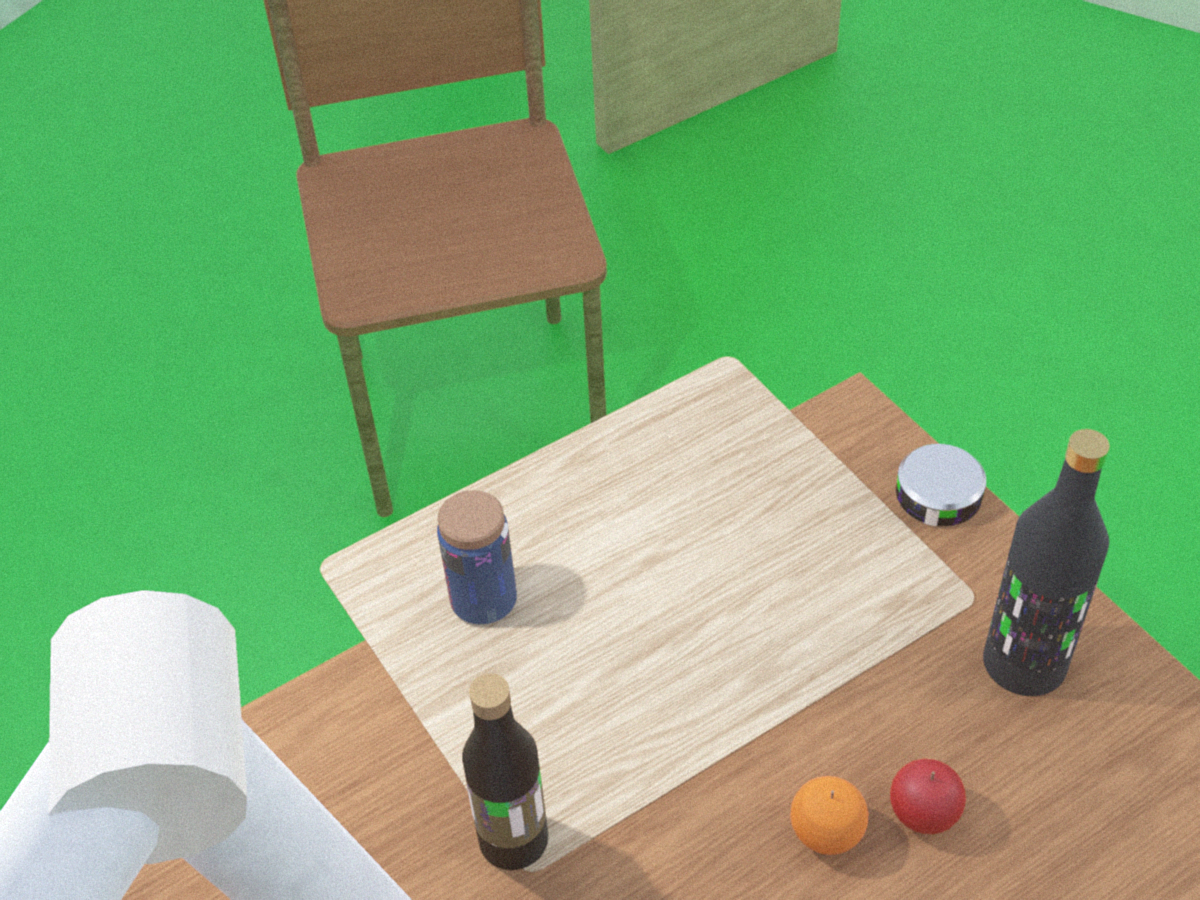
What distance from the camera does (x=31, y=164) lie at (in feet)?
11.07

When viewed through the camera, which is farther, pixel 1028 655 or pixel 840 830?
pixel 1028 655

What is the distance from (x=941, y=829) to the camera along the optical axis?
131.3 centimetres

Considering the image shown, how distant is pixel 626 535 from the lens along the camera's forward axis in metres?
1.56

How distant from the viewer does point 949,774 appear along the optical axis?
131.7cm

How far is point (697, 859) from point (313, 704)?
379mm

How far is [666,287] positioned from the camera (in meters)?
3.05

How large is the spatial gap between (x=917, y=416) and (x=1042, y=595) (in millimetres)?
1515

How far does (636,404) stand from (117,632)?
0.98m

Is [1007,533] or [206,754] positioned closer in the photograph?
[206,754]

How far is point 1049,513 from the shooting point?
1.27 metres

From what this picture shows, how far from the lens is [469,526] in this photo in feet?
4.62

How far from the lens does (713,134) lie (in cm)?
335.3

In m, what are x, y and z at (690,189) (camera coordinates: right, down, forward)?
(0.185, -0.532, 3.238)

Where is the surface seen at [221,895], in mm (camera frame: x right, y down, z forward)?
(-317, 373, 1328)

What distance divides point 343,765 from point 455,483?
1.36 metres

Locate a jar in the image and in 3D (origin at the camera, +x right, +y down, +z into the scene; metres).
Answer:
[477,557], at (-0.109, 0.096, 1.412)

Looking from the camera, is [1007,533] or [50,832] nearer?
[50,832]
